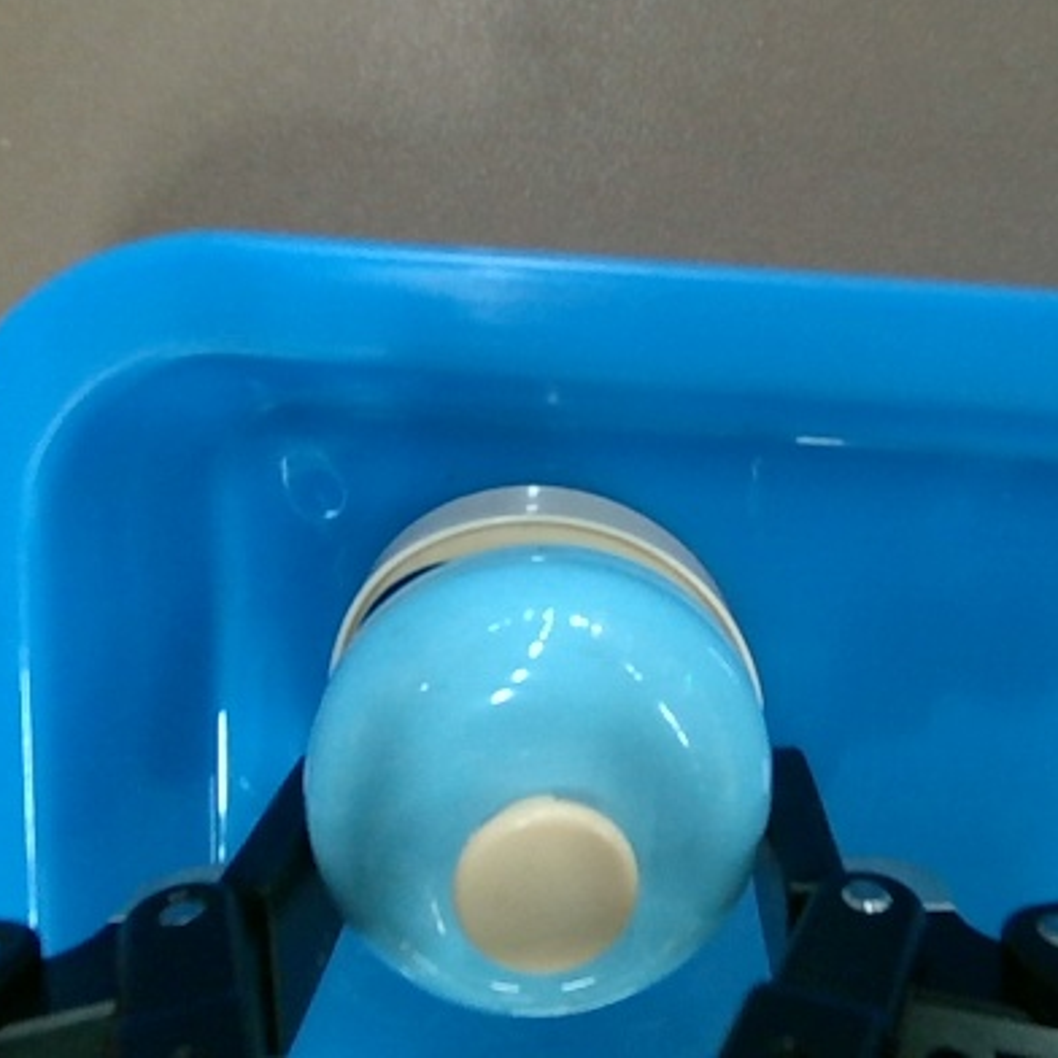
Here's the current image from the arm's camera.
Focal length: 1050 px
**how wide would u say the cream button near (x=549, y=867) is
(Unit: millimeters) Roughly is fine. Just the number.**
20

